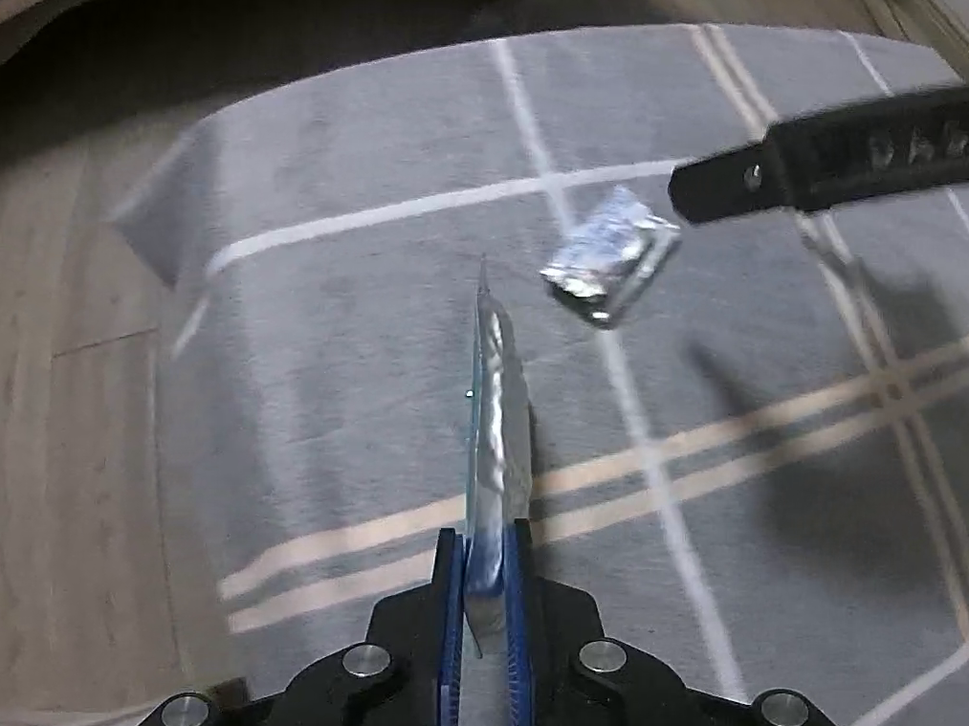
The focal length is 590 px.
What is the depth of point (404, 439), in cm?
19.4
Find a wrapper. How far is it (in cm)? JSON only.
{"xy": [610, 256], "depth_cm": 22.2}
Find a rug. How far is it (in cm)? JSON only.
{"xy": [678, 534], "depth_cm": 18.9}
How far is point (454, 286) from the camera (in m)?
0.213
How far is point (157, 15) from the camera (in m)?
0.593
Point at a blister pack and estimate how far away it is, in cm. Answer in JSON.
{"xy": [495, 438], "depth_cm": 12.6}
